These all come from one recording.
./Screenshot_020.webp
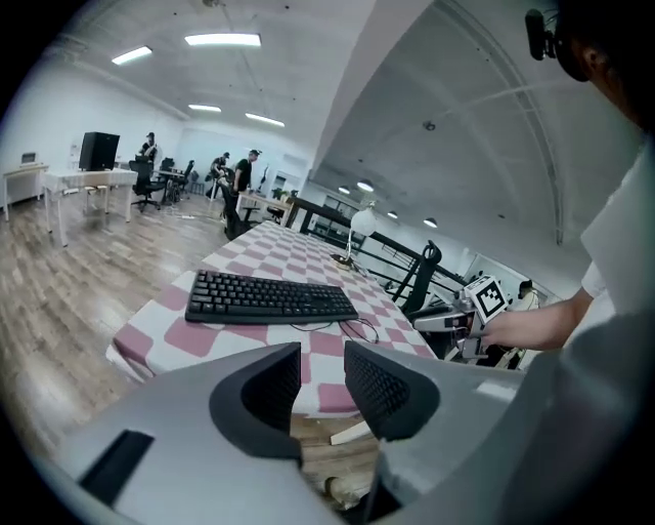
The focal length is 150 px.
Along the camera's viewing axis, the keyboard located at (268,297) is thirty-five centimetres out.
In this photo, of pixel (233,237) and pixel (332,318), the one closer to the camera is pixel (332,318).
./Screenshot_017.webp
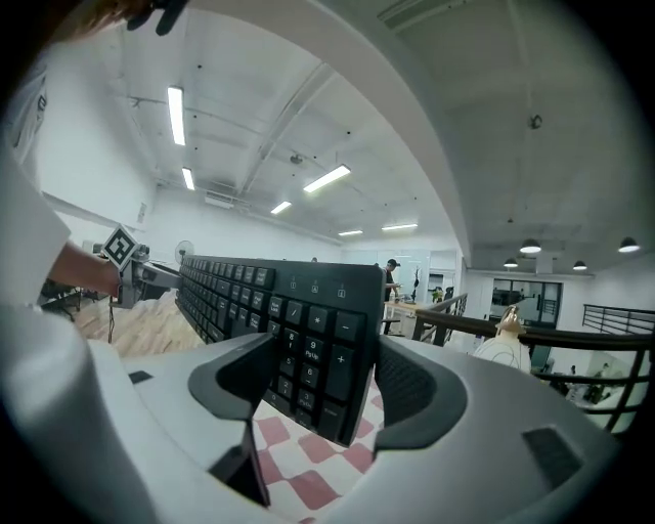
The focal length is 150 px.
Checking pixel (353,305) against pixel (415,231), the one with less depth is pixel (353,305).
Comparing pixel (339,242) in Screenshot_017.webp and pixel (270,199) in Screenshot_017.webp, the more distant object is pixel (339,242) in Screenshot_017.webp.
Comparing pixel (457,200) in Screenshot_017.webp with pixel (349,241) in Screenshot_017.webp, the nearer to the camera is pixel (457,200) in Screenshot_017.webp.
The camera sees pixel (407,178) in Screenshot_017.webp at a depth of three hundred twenty-six centimetres.
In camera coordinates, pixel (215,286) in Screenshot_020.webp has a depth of twenty-nine centimetres.
